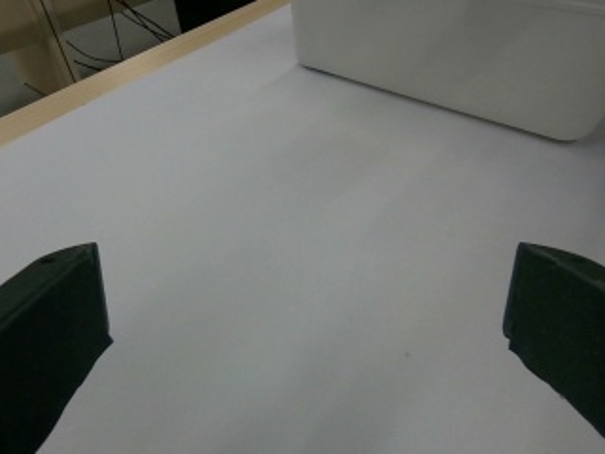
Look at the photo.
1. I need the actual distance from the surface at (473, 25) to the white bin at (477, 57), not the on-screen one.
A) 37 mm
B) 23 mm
B
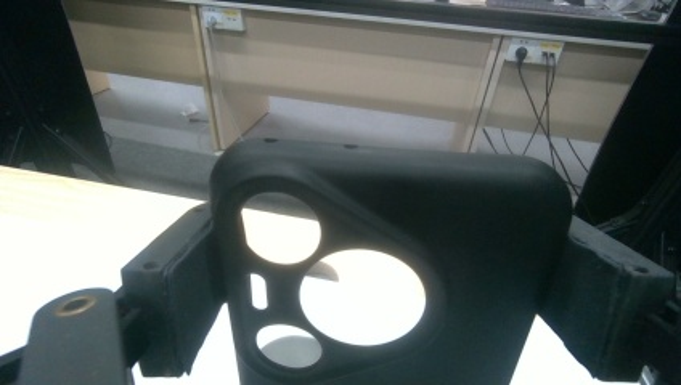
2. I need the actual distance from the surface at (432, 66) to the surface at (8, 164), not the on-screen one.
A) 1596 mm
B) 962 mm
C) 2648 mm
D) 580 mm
A
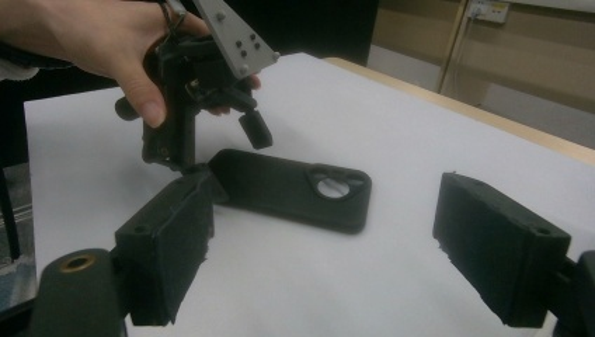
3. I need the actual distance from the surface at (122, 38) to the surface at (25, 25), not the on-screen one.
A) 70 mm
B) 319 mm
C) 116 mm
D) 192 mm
A
